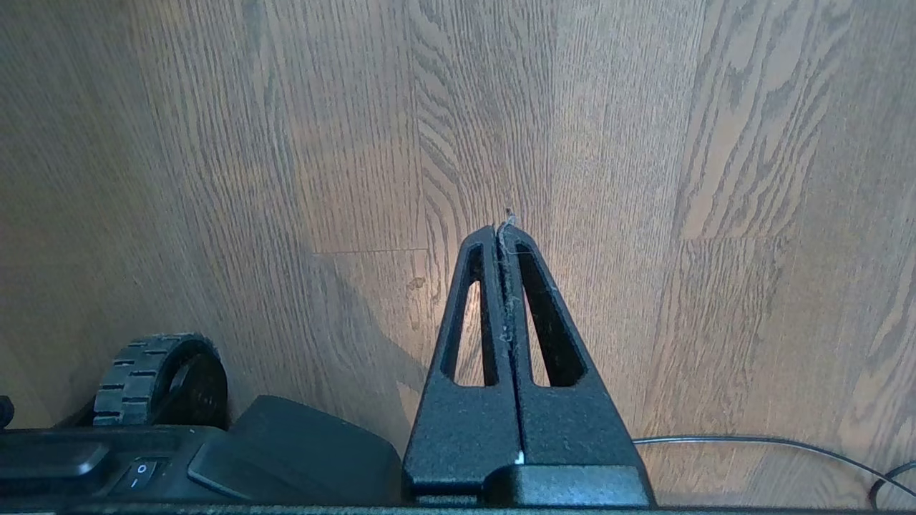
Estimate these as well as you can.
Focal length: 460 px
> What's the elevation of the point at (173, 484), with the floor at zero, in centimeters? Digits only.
21.3
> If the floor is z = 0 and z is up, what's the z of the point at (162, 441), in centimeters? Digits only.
18.0
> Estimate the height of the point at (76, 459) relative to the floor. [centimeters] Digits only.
20.5
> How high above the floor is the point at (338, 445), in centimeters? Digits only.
6.6
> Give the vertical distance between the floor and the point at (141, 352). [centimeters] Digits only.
7.6
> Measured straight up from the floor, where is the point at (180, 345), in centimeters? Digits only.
5.4
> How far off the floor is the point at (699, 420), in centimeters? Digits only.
0.0
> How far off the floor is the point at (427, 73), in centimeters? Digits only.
0.0
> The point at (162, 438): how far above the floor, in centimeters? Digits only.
17.6
